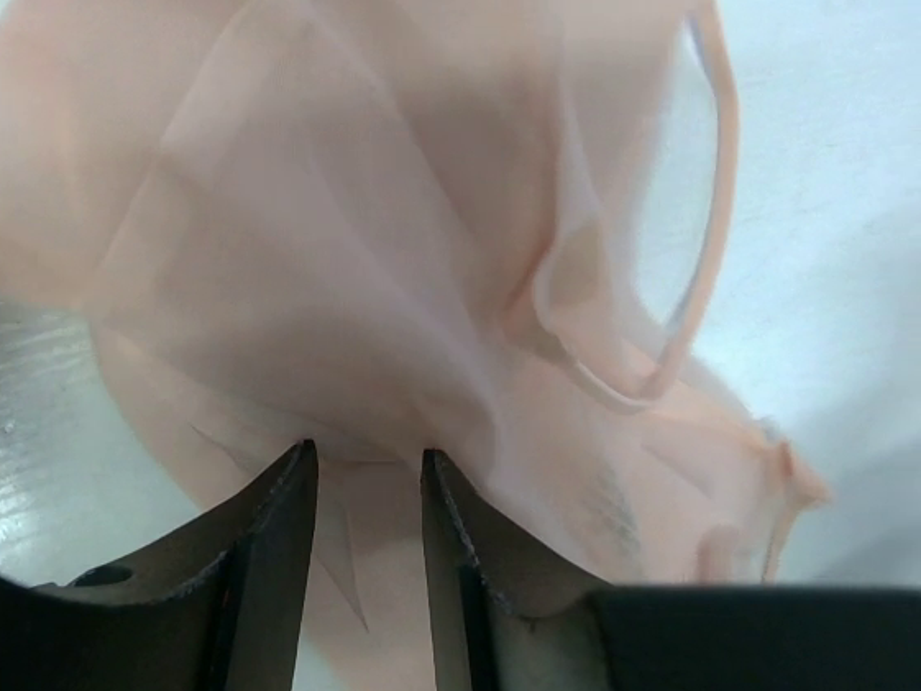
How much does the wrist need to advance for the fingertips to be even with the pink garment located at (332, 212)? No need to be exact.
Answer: Something like 0.05 meters.
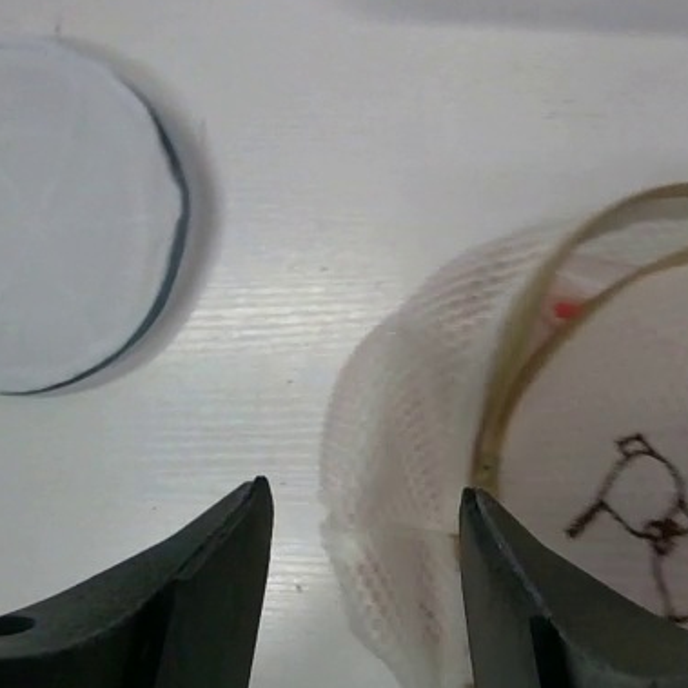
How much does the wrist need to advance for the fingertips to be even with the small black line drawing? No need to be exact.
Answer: Something like 0.03 meters.
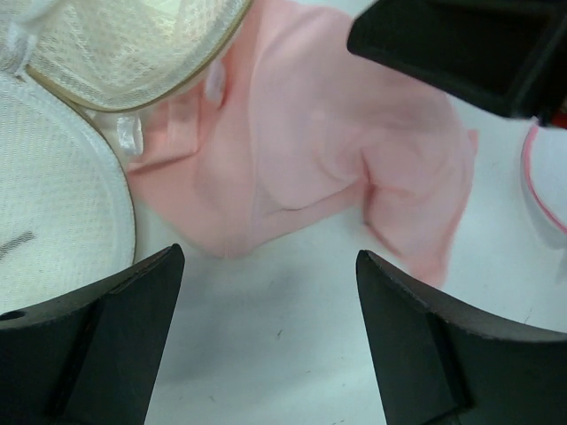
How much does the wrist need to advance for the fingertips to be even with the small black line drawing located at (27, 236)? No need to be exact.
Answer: Something like 0.02 meters.
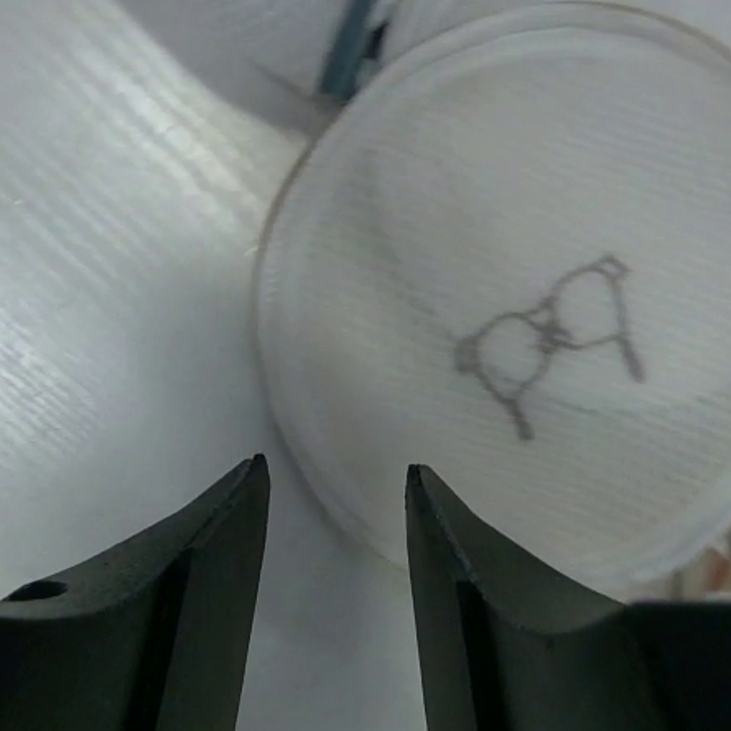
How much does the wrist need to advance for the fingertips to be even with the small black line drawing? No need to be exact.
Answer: Something like 0.05 meters.
